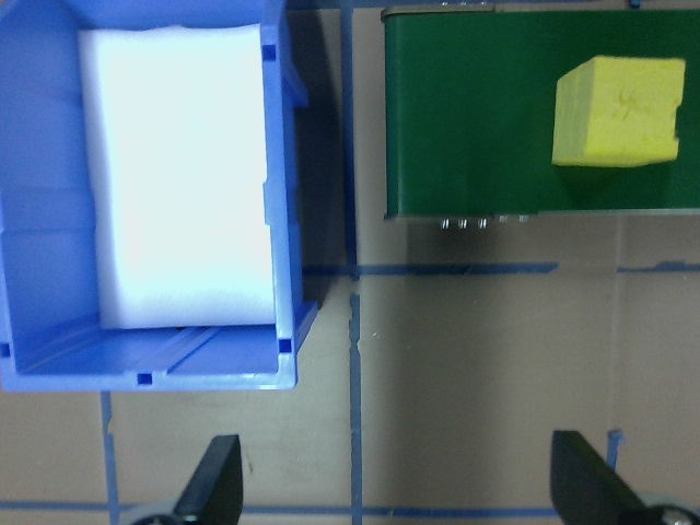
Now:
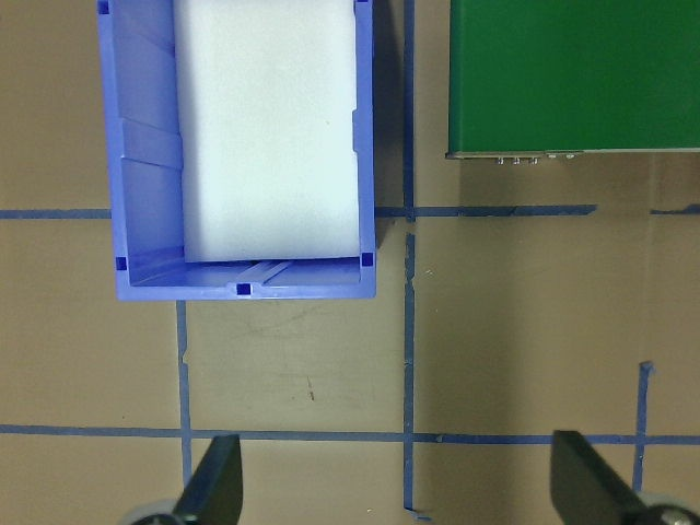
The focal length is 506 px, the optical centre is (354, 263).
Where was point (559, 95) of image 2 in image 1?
[508, 151]
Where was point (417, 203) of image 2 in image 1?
[360, 261]
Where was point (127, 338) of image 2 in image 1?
[47, 406]
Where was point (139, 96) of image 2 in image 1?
[29, 157]
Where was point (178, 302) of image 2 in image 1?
hidden
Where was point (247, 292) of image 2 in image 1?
[149, 382]
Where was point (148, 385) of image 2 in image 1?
[71, 457]
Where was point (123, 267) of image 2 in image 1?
[6, 354]
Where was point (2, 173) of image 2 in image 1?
out of view
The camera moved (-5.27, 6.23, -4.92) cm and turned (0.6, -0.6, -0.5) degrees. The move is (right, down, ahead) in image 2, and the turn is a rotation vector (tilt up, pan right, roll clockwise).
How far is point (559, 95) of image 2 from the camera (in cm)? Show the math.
In image 1: (508, 151)
Lens distortion: small
With the camera's turn undone = (508, 151) rotated by (-0.6, 0.6, 0.5) degrees = (514, 158)
Shift in y = 158 - 95 = 63 px
Pixels from centre = 158 - 263 = -105 px
Depth = (focal length × move down - pixels from centre × move ahead) / shift = (506 × 6.23 - (-105) × (-4.92)) / 63 = (3152.38 - 516.6) / 63 = 2635.78 / 63 = 41.8 cm
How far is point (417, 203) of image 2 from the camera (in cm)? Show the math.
In image 1: (360, 261)
Lens distortion: small
With the camera's turn undone = (360, 261) rotated by (-0.6, 0.6, 0.5) degrees = (365, 266)
Shift in y = 266 - 203 = 63 px
Pixels from centre = 266 - 263 = 3 px
Depth = (focal length × move down - pixels from centre × move ahead) / shift = (506 × 6.23 - 3 × (-4.92)) / 63 = (3152.38 - (-14.76)) / 63 = 3167.14 / 63 = 50.3 cm
